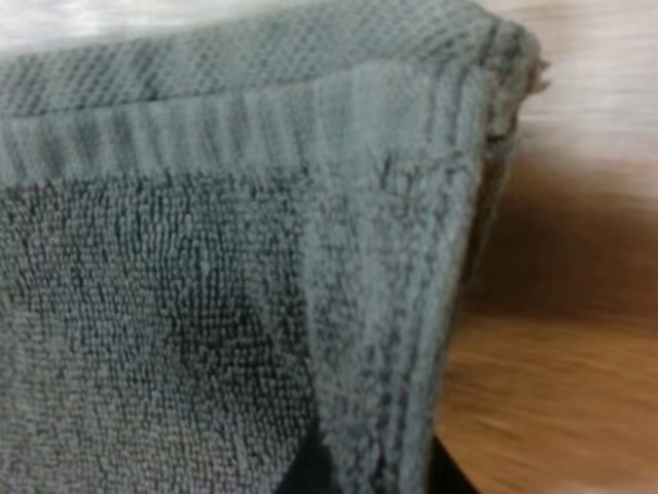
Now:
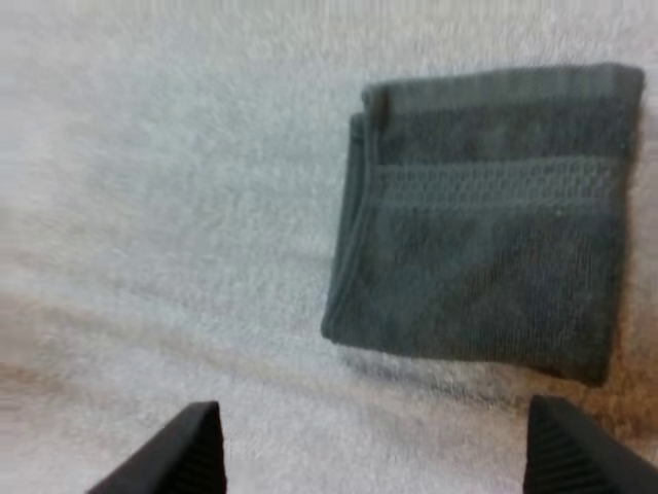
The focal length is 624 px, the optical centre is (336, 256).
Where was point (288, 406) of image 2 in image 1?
out of view
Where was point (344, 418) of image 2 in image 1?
out of view
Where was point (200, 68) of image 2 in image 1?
out of view
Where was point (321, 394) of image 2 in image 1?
out of view
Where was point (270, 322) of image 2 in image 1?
out of view
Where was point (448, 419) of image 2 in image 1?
out of view
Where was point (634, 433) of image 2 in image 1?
out of view
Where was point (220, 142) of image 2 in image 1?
out of view
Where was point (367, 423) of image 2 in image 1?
out of view
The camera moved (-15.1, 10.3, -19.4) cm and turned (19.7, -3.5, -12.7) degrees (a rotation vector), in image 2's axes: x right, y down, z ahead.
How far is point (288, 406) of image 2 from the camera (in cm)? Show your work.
Match in image 1: out of view, so can't triangulate
Estimated depth ~ 31.6 cm
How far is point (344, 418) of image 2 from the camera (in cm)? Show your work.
Match in image 1: out of view, so can't triangulate
Estimated depth ~ 30.6 cm
